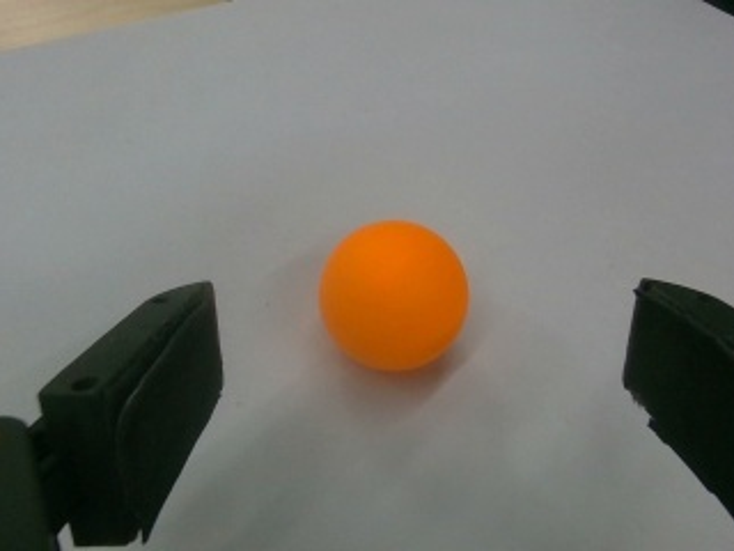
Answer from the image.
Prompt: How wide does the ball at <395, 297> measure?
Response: About 0.038 m.

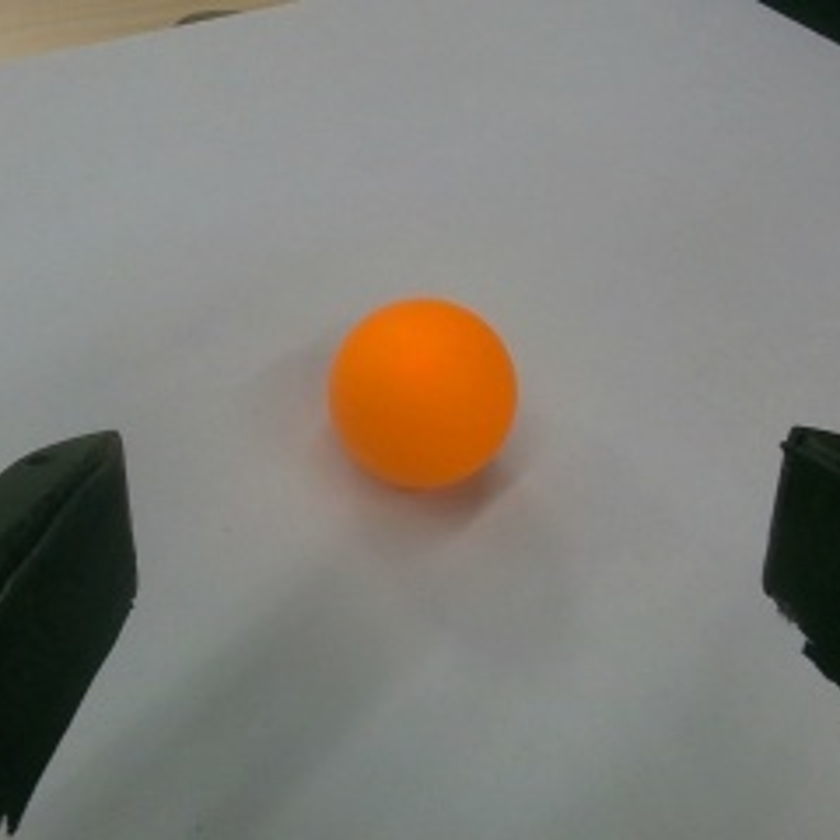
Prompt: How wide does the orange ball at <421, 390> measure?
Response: About 0.038 m.

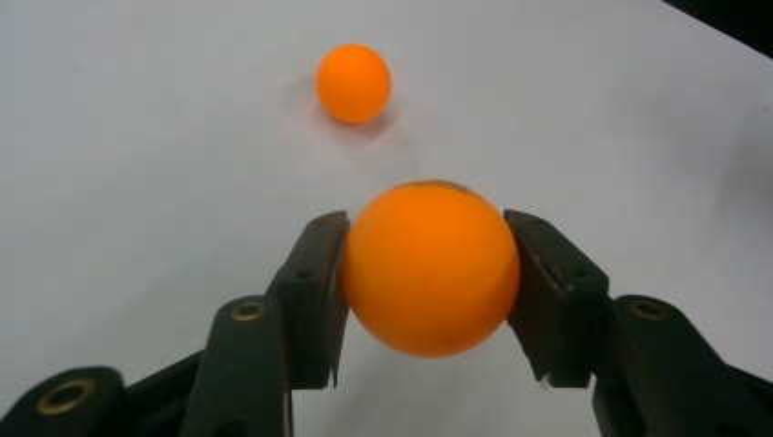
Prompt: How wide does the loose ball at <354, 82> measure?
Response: About 0.038 m.

